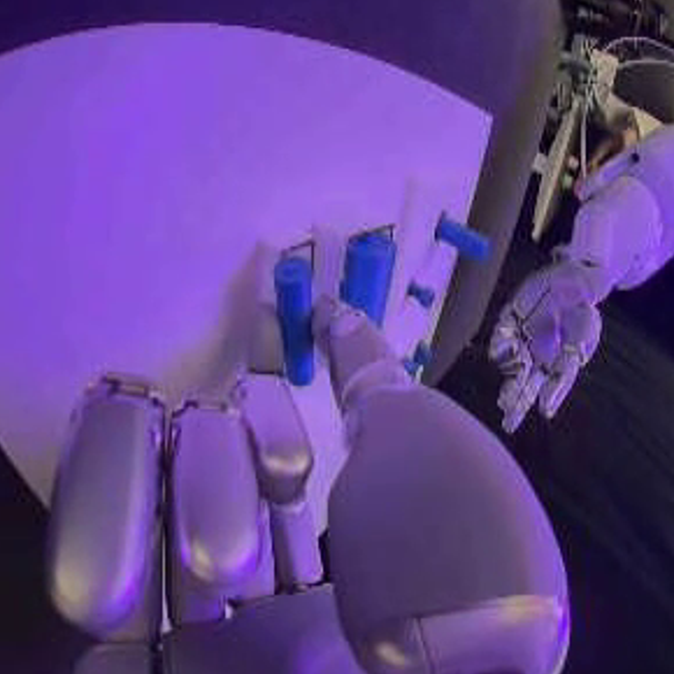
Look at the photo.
checking depth order, the spot at pixel x=242, y=287 or the spot at pixel x=328, y=465 nearer the camera?

the spot at pixel x=242, y=287

Can you tell if the spot at pixel x=221, y=122 is closer to the camera than the spot at pixel x=479, y=191?

yes

From the camera, how far is the spot at pixel x=417, y=75?

0.168 metres

If you measured straight from the spot at pixel x=221, y=122 to the spot at pixel x=479, y=191 with a ruler, what would you get?

0.316 metres

is the spot at pixel x=366, y=242 behind the spot at pixel x=254, y=170 depth-wise

yes

